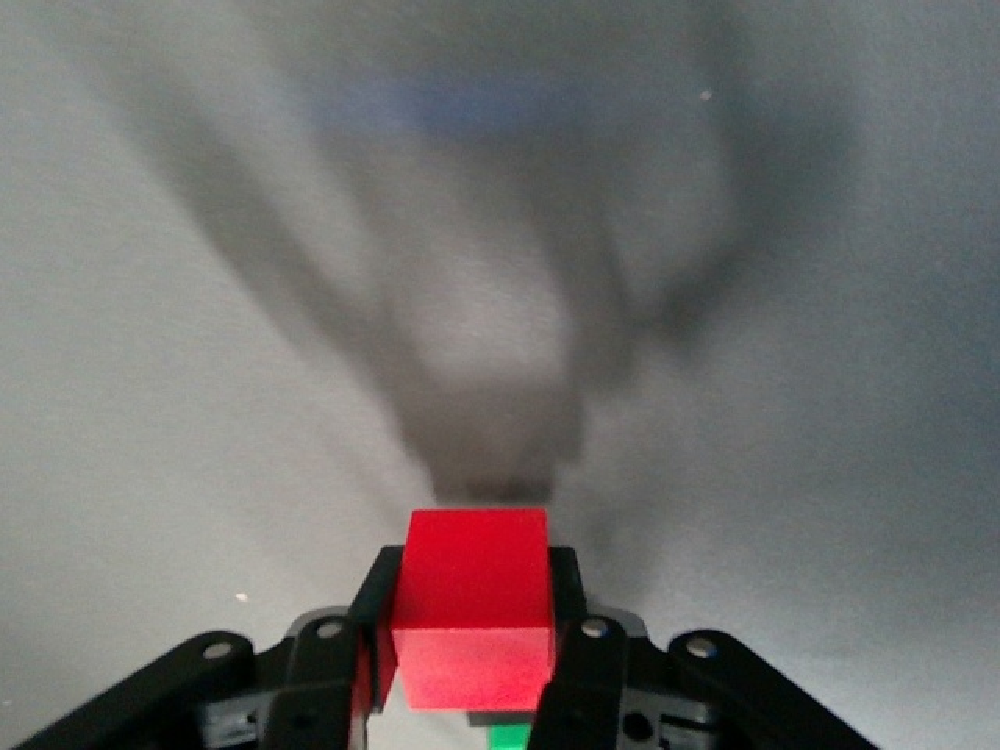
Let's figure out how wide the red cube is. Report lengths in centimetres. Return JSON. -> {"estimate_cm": 3.5}
